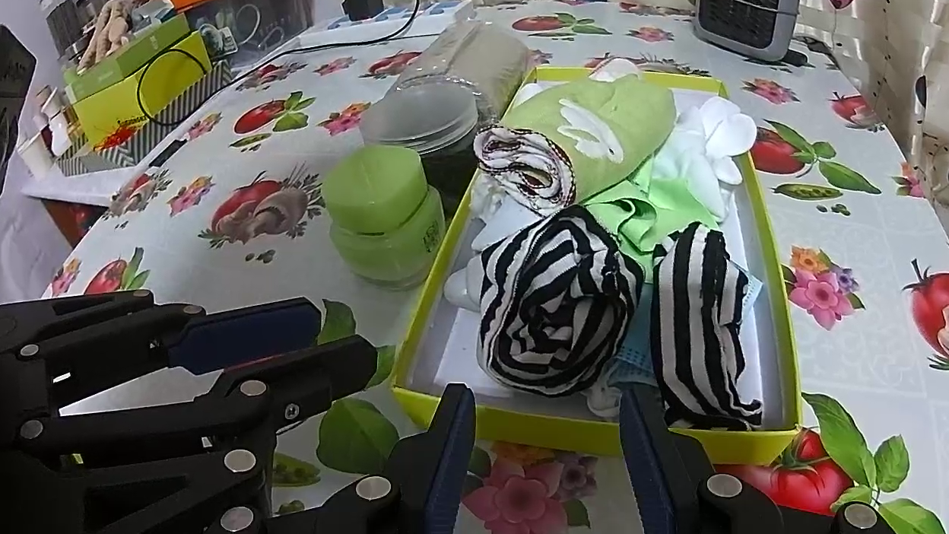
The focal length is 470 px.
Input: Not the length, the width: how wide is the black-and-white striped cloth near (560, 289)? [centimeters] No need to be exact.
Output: About 6 centimeters.
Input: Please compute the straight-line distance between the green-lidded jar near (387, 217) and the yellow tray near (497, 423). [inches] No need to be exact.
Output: About 4 inches.
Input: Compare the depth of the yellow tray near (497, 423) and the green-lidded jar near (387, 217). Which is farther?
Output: That's the green-lidded jar.
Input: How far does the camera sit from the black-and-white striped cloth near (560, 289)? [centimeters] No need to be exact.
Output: Somewhere near 17 centimeters.
